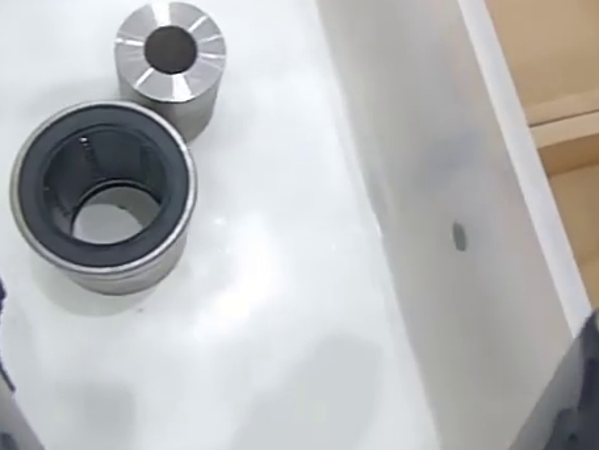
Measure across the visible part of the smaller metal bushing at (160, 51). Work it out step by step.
Physical size ≈ 4.0 cm
Endpoints: (121, 25), (218, 90)
Apparent size = √((218 - 121)² + (90 - 25)²) = 117 px
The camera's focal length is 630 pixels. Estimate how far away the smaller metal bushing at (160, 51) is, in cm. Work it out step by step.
Distance = focal length · physical size / apparent size = 630 · 4.0 / 117 = 21.5 cm
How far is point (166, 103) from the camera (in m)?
0.212
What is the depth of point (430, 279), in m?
0.235
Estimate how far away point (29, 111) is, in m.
0.247
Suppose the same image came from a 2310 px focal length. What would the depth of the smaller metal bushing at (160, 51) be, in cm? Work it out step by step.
Distance = focal length · physical size / apparent size = 2310 · 4.0 / 117 = 79.0 cm
